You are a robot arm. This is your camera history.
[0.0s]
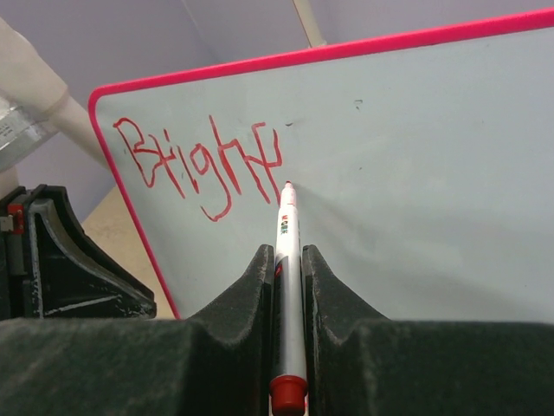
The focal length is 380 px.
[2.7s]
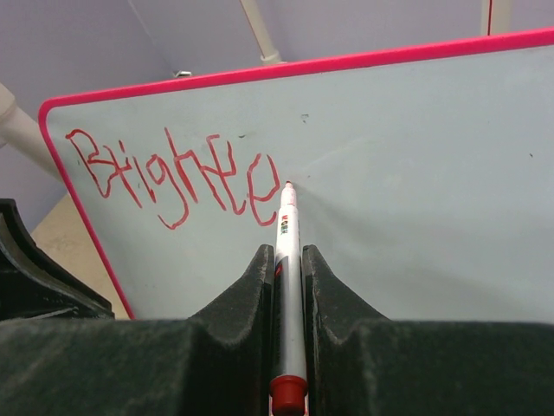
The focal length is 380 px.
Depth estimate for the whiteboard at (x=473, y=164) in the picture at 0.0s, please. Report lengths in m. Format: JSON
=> {"estimate_m": 0.159}
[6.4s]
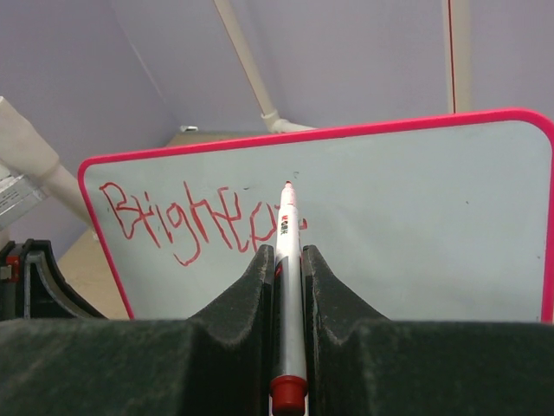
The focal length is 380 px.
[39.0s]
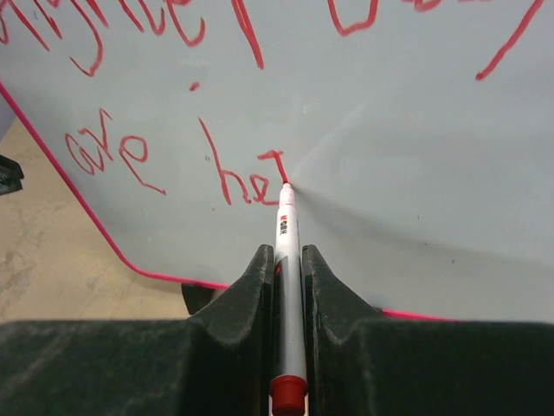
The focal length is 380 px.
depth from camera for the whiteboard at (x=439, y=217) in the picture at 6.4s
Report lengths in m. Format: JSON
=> {"estimate_m": 0.216}
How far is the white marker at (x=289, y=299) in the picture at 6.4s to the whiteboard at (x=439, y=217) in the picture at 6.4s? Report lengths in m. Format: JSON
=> {"estimate_m": 0.152}
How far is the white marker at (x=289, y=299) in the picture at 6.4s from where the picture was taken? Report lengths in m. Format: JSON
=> {"estimate_m": 0.098}
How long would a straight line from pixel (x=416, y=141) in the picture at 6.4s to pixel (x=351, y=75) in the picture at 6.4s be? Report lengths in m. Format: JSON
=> {"estimate_m": 0.468}
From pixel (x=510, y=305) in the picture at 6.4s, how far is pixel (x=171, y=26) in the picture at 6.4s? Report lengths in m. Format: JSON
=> {"estimate_m": 0.749}
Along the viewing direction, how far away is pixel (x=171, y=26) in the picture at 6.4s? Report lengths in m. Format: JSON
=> {"estimate_m": 0.740}
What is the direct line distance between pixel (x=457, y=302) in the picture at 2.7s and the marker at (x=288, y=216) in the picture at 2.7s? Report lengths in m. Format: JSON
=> {"estimate_m": 0.111}
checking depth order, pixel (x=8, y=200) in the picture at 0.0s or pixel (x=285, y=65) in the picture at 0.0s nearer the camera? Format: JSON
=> {"estimate": "pixel (x=285, y=65) in the picture at 0.0s"}
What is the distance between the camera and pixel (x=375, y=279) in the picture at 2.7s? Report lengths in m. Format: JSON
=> {"estimate_m": 0.219}
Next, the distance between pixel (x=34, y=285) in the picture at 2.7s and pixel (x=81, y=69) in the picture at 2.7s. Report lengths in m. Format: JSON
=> {"estimate_m": 0.561}
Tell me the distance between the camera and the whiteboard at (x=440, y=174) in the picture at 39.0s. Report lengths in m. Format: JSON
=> {"estimate_m": 0.169}
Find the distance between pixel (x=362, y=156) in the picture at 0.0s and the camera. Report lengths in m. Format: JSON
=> {"estimate_m": 0.184}
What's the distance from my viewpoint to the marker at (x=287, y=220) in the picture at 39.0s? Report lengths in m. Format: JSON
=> {"estimate_m": 0.167}
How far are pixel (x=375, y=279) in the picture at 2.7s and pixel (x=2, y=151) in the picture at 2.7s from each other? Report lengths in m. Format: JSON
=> {"estimate_m": 0.642}
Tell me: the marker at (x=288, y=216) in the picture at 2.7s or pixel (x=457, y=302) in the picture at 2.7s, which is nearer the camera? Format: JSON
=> {"estimate": "marker at (x=288, y=216) in the picture at 2.7s"}
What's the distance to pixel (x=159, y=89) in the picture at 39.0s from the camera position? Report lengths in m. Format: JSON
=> {"estimate_m": 0.202}
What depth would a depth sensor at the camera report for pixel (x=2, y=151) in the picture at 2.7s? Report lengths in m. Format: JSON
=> {"estimate_m": 0.609}
